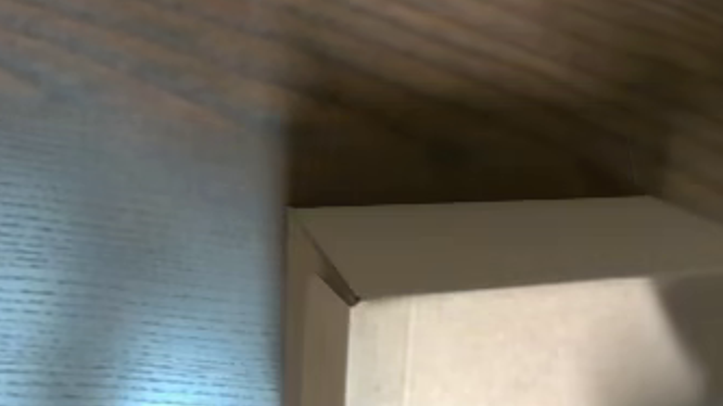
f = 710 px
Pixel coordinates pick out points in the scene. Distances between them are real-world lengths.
### How far are the point at (x=613, y=296) and the point at (x=250, y=163) from each other? Roughly is fine.
151 millimeters

### Is the point at (x=613, y=296) farther from the camera than the point at (x=250, y=163), or is it the other way around?
The point at (x=250, y=163)

### From the camera, how far is the point at (x=24, y=194)? Roughly is fine.
271 millimeters

### Would you say the point at (x=187, y=140) is behind the point at (x=517, y=326), depth-wise, from the camera's view? Write 1 for yes and 0 for no.
1

